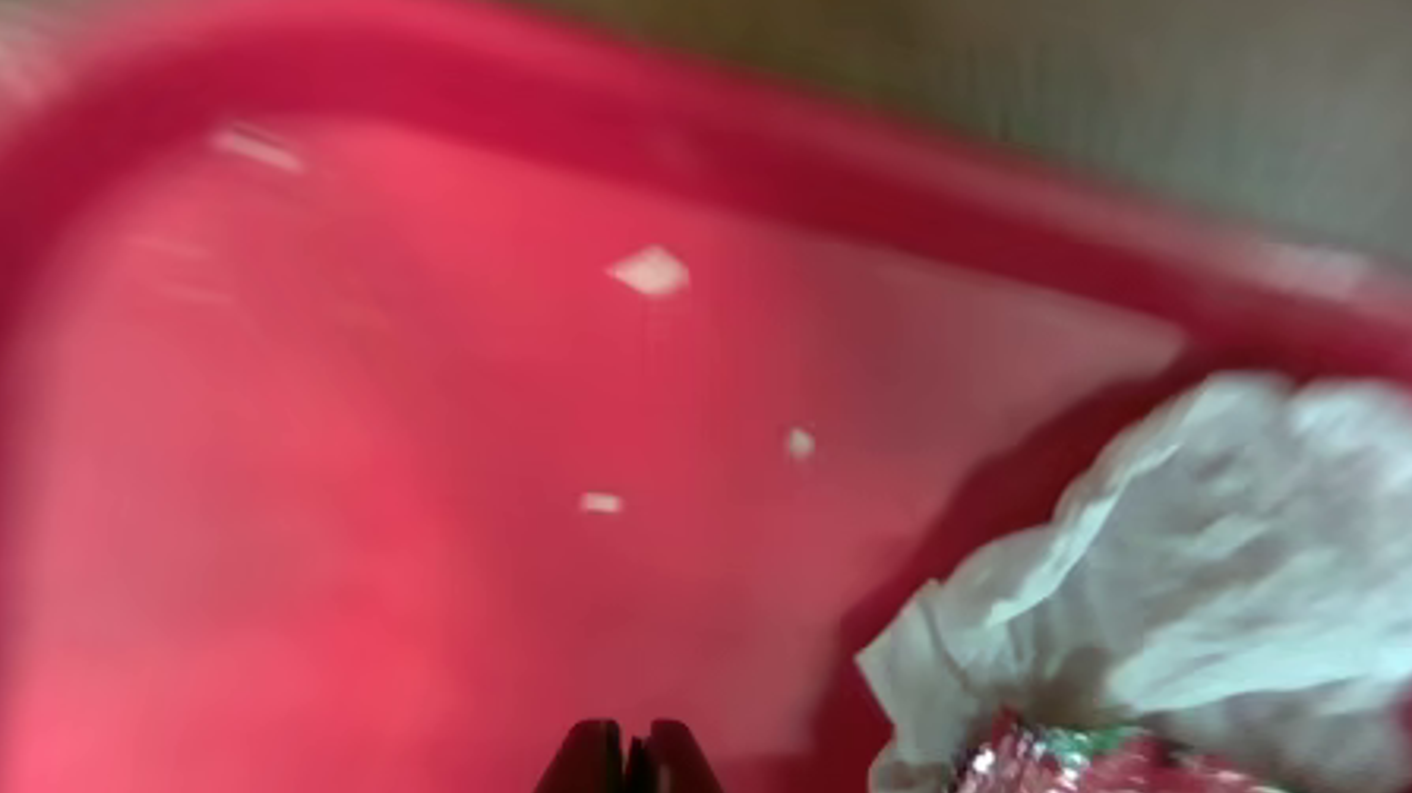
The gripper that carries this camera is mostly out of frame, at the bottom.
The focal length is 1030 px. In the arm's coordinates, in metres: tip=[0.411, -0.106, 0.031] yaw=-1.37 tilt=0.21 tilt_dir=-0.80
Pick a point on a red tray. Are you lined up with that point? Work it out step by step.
Red tray: pixel (333, 497)
Spot straight below the gripper: (577, 571)
Error right in the image ≈ -0.029 m
Error up in the image ≈ 0.013 m
Image right, in the arm's axes = (cos(yaw), sin(yaw)) = (cos(-1.37), sin(-1.37)) = (0.199, -0.980)
Image up, in the arm's axes = (-sin(yaw), cos(yaw)) = (0.980, 0.199)
Move = error right · image right + error up · image up = -0.029 · (0.199, -0.980) + 0.013 · (0.980, 0.199) = (0.007, 0.031) m
New position = tip + move = (0.411, -0.106) + (0.007, 0.031) = (0.418, -0.075) m
Distance to move = √(0.007² + 0.031²) = 0.032 m
Lined up (within 0.02 m)? 0.032 ≥ 0.02, so no
